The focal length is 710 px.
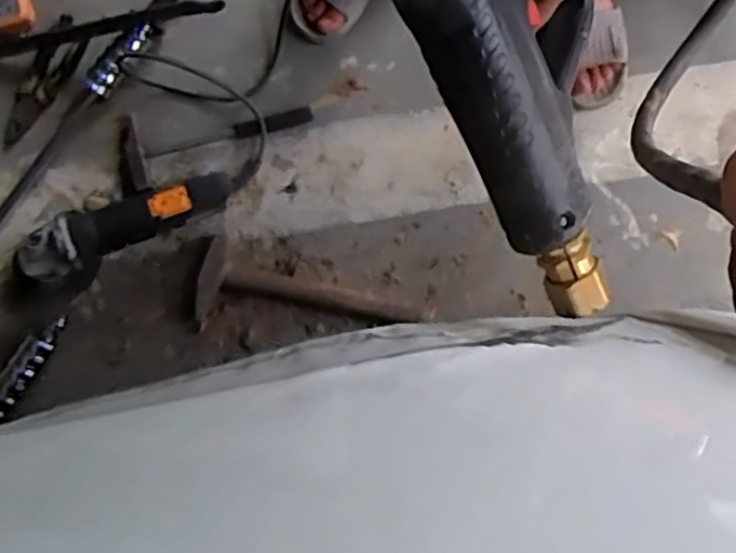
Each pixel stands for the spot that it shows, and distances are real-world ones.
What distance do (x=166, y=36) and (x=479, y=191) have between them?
0.515 m

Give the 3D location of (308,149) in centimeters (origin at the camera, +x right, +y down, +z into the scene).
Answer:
(-8.2, -18.4, 101.9)

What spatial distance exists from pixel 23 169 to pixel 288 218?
1.225ft

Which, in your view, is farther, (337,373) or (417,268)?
(417,268)

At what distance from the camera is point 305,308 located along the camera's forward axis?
997 mm

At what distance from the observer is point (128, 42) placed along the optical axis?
3.393ft

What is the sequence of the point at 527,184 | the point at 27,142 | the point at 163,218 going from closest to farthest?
the point at 527,184, the point at 163,218, the point at 27,142

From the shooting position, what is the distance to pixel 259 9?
1.055m

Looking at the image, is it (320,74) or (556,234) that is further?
(320,74)

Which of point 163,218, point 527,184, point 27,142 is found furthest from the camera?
point 27,142

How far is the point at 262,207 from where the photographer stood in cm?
100.9

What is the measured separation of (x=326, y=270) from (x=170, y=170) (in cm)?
26.1

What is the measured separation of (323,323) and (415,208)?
199 mm

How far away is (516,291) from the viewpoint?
99.2cm

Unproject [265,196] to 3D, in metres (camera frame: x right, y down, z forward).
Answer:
(-0.139, -0.116, 1.012)

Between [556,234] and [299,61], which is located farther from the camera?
[299,61]

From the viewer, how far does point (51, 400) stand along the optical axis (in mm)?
963

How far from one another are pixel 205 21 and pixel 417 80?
1.083ft

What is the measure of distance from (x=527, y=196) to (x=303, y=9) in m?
0.833

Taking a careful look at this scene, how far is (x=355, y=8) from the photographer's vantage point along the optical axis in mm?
1023

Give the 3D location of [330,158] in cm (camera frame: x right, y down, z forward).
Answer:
(-5.1, -17.2, 101.8)

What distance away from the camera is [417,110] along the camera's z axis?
1044 millimetres

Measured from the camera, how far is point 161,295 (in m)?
1.016
